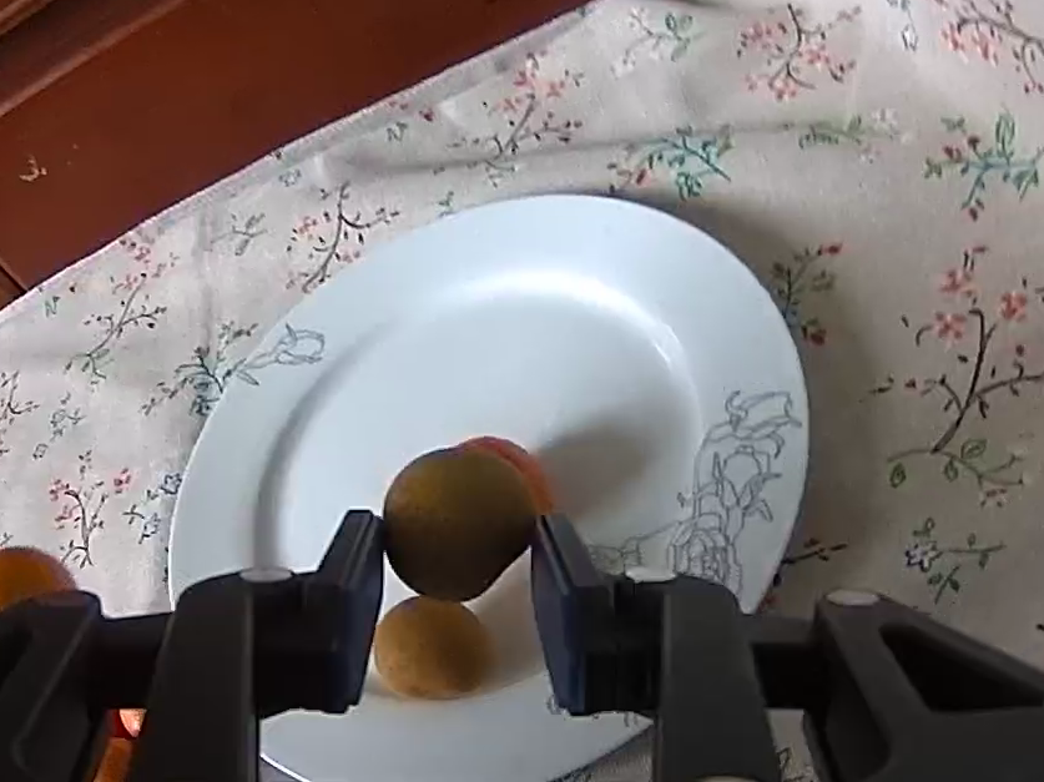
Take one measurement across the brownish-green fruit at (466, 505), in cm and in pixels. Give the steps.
Actual span ≈ 2.5 cm
Edge pixels: (400, 576), (507, 462)
Span in the image = √((507 − 400)² + (576 − 462)²) = 156 px
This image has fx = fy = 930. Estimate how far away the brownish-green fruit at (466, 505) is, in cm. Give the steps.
Depth = focal length × actual span ÷ span in the image = 930 × 2.5 ÷ 156 = 14.9 cm
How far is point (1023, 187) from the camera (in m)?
0.25
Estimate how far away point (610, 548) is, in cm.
24.2
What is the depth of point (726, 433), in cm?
24.0
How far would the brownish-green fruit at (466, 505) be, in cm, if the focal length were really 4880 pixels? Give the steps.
Depth = focal length × actual span ÷ span in the image = 4880 × 2.5 ÷ 156 = 78.2 cm
